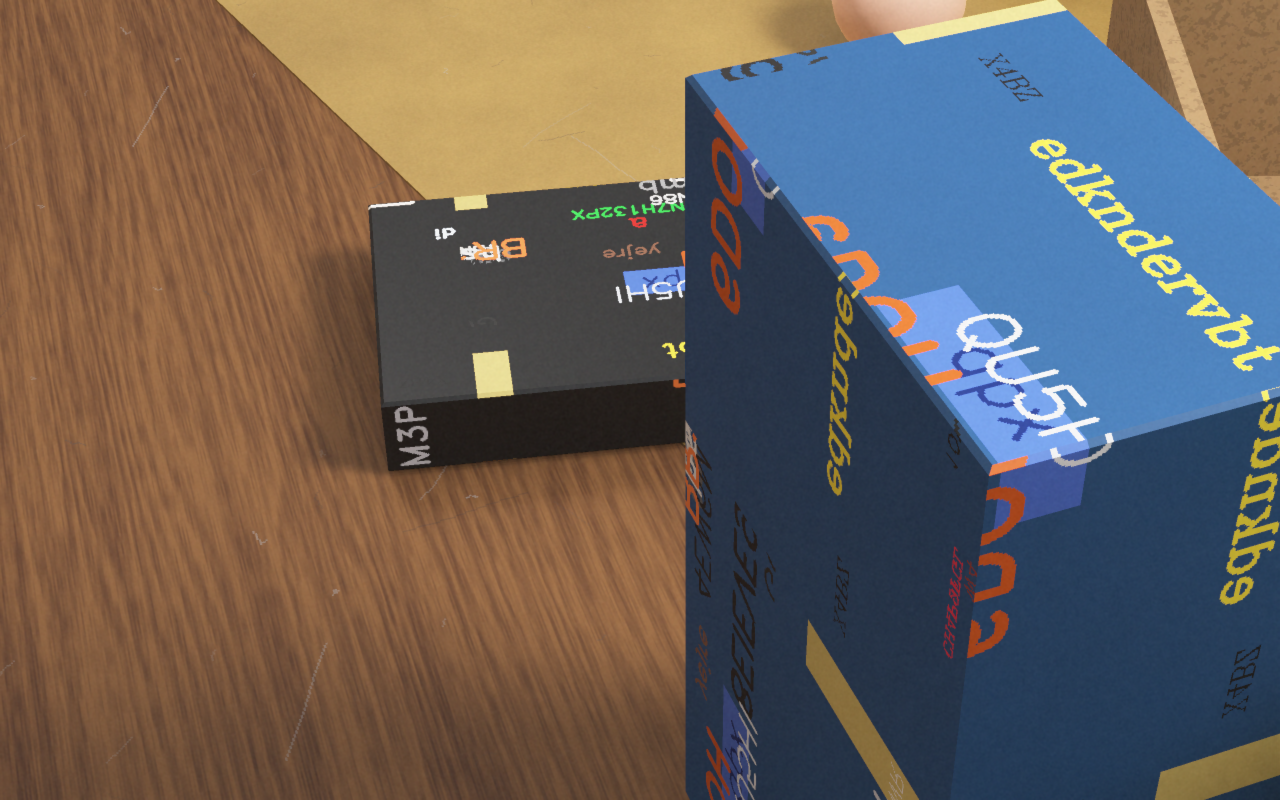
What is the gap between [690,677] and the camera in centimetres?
40.4

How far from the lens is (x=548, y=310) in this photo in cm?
51.8

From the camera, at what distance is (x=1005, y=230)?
290mm

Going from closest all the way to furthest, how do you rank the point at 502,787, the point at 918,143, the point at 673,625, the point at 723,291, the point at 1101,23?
the point at 918,143 < the point at 723,291 < the point at 502,787 < the point at 673,625 < the point at 1101,23

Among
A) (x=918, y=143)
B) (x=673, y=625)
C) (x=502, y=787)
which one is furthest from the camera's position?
(x=673, y=625)

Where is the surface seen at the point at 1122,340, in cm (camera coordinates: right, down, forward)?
(6.1, -0.8, 27.2)

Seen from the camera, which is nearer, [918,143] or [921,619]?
[921,619]

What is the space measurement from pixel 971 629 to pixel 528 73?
40.2 centimetres

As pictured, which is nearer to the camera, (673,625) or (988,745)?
(988,745)

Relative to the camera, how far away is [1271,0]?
55.6 centimetres

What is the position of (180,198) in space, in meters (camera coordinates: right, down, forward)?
(-0.128, -0.056, 0.596)

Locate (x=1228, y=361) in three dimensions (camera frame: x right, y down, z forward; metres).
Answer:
(0.073, -0.005, 0.268)

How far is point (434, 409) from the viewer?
49.4cm

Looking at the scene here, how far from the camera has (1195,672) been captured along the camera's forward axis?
0.293 meters

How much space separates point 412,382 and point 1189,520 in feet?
0.843

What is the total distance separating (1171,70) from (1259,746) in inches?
8.93

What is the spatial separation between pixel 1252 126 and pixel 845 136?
30.6 cm

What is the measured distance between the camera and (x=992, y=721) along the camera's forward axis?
11.15 inches

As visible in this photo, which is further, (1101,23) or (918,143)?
(1101,23)

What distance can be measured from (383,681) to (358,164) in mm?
200

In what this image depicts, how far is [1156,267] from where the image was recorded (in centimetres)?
28.3

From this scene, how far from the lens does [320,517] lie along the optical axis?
19.46 inches

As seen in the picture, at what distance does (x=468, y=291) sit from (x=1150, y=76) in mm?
173
